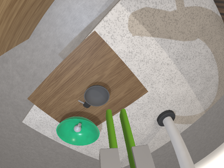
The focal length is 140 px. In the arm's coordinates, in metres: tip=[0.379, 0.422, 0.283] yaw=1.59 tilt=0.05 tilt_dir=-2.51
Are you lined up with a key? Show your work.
Key: at (85, 104)
Going straight down, the gripper lands at: (102, 47)
Gap right in the image: about -0.055 m
Gap up in the image: about -0.222 m
Image right, in the arm's axes = (cos(yaw), sin(yaw)) = (cos(1.59), sin(1.59)) = (-0.019, 1.000)
Image up, in the arm's axes = (-sin(yaw), cos(yaw)) = (-1.000, -0.019)
Move = gap right * image right + gap up * image up = -0.055 * (-0.019, 1.000) + (-0.222) * (-1.000, -0.019) = (0.223, -0.051) m
Target = tip + move = (0.379, 0.422) + (0.223, -0.051) = (0.602, 0.371) m
Length of the move = sqrt(0.223^2 + (-0.051)^2) = 0.229 m
Lined up (within 0.02 m)? 0.229 >= 0.02, so no
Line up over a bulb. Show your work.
Bulb: at (77, 127)
Going straight down, the gripper lands at: (102, 47)
Gap right in the image: about -0.086 m
Gap up in the image: about -0.330 m
Image right, in the arm's axes = (cos(yaw), sin(yaw)) = (cos(1.59), sin(1.59)) = (-0.019, 1.000)
Image up, in the arm's axes = (-sin(yaw), cos(yaw)) = (-1.000, -0.019)
Move = gap right * image right + gap up * image up = -0.086 * (-0.019, 1.000) + (-0.330) * (-1.000, -0.019) = (0.332, -0.080) m
Target = tip + move = (0.379, 0.422) + (0.332, -0.080) = (0.711, 0.342) m
Length of the move = sqrt(0.332^2 + (-0.080)^2) = 0.342 m
Lined up already (within 0.02 m)? 0.342 >= 0.02, so no
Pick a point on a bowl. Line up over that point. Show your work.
Bowl: at (96, 95)
Going straight down, the gripper lands at: (102, 47)
Gap right in the image: about -0.013 m
Gap up in the image: about -0.180 m
Image right, in the arm's axes = (cos(yaw), sin(yaw)) = (cos(1.59), sin(1.59)) = (-0.019, 1.000)
Image up, in the arm's axes = (-sin(yaw), cos(yaw)) = (-1.000, -0.019)
Move = gap right * image right + gap up * image up = -0.013 * (-0.019, 1.000) + (-0.180) * (-1.000, -0.019) = (0.180, -0.010) m
Target = tip + move = (0.379, 0.422) + (0.180, -0.010) = (0.559, 0.412) m
Length of the move = sqrt(0.180^2 + (-0.010)^2) = 0.180 m
Lined up already (within 0.02 m)? 0.180 >= 0.02, so no
